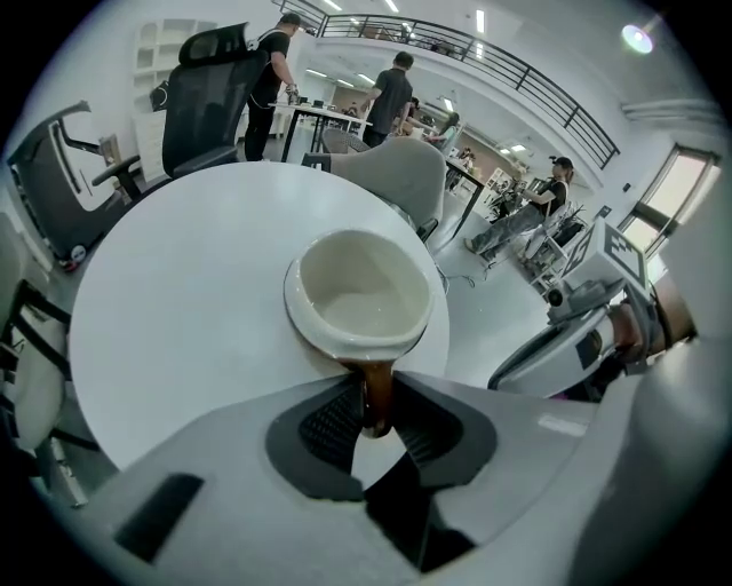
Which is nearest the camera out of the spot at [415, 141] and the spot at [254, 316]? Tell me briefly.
That would be the spot at [254, 316].
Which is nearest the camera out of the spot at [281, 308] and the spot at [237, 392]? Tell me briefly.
That would be the spot at [237, 392].
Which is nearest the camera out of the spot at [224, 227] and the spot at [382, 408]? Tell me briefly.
That would be the spot at [382, 408].
